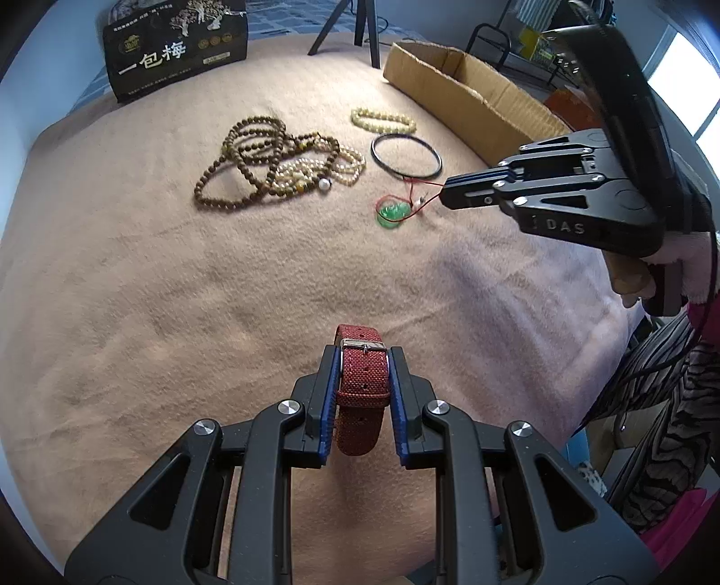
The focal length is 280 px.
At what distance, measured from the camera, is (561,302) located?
210mm

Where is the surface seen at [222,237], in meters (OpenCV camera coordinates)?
(-0.099, -0.033, 0.178)

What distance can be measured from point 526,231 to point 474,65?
15.92 inches

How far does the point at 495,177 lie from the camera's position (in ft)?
0.51

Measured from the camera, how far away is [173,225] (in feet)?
0.57

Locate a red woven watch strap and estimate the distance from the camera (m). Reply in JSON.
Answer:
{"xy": [363, 383], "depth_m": 0.100}

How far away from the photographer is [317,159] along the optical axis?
224mm

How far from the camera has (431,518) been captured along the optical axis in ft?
0.41

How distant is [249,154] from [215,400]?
0.663 ft

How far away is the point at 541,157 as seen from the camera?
0.469ft

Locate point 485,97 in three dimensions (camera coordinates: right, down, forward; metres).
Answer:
(0.206, -0.308, 0.348)

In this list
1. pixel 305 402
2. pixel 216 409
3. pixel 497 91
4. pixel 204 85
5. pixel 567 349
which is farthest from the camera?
pixel 497 91

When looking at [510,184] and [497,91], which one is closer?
[510,184]

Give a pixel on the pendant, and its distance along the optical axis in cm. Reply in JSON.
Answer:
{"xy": [392, 213], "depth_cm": 21.1}

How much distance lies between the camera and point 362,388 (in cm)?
10.0

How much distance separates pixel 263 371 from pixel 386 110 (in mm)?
302

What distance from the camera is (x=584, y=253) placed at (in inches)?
9.80

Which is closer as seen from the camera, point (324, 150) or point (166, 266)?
point (166, 266)

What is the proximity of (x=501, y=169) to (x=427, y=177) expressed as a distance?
0.09 m
